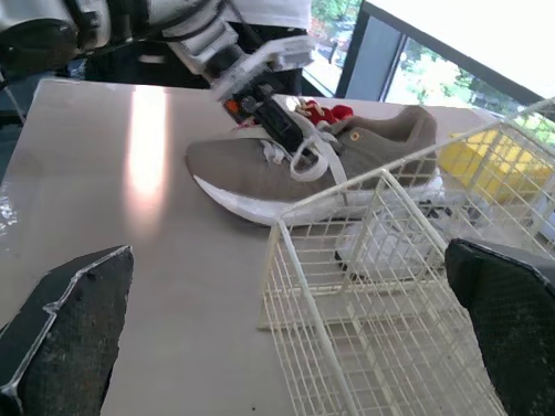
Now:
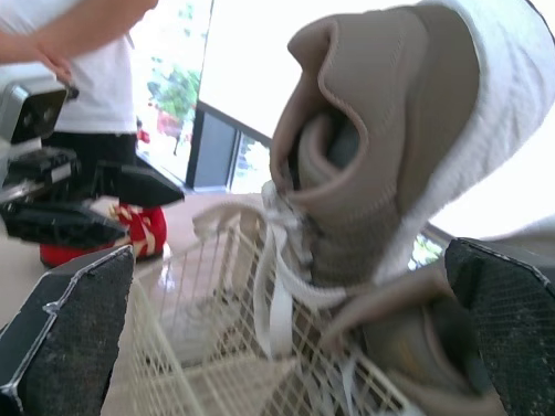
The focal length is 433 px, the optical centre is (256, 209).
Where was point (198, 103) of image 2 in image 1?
[364, 5]
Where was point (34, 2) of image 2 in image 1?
out of view
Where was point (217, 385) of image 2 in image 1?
[428, 305]
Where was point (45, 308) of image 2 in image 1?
on the gripper
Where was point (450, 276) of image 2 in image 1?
on the gripper
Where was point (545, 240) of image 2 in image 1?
out of view
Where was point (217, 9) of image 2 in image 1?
out of view
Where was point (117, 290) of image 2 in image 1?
on the gripper
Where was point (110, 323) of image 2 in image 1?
on the gripper
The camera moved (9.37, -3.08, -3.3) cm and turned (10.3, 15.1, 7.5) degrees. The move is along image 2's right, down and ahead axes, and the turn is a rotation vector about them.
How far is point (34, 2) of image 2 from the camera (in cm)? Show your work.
In image 1: out of view, so can't triangulate
Estimated depth ≈ 80.3 cm
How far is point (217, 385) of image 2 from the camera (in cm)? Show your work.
In image 1: (428, 305)
Lens distortion: small
Without the rotation = (428, 305) rotated by (-10.3, -15.1, -7.5) degrees = (327, 365)
Disparity in x = 327 - 217 = 110 px
Pixels from centre = 327 - 256 = 71 px
Depth = (focal length * move right - pixels from centre * move ahead) / disparity = (433 * 9.37 - 71 * (-3.3)) / 110 = (4057.21 - (-234.3)) / 110 = 4291.51 / 110 = 39.0 cm
